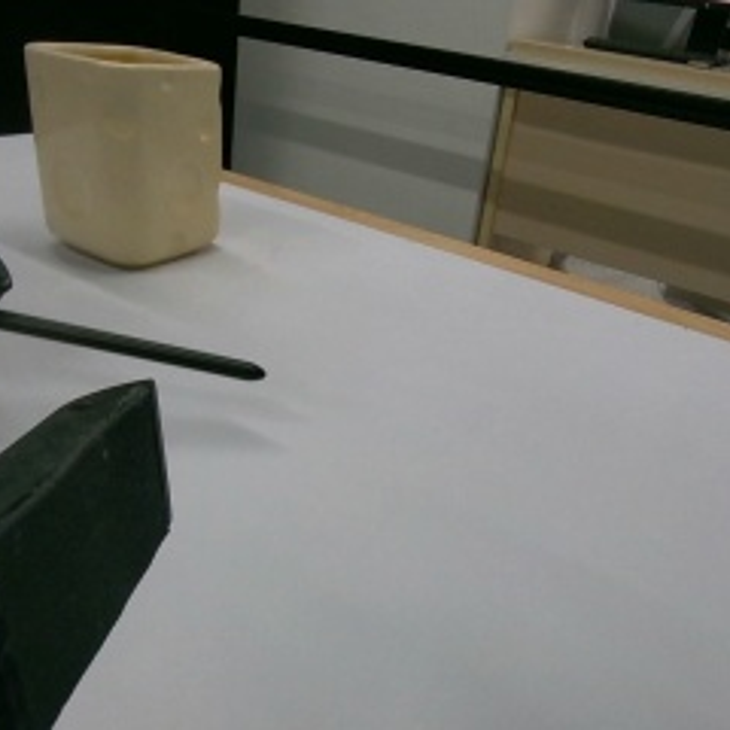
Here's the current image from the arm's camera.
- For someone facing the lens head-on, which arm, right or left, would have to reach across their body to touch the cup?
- Left
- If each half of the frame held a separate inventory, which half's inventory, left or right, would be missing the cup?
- Right
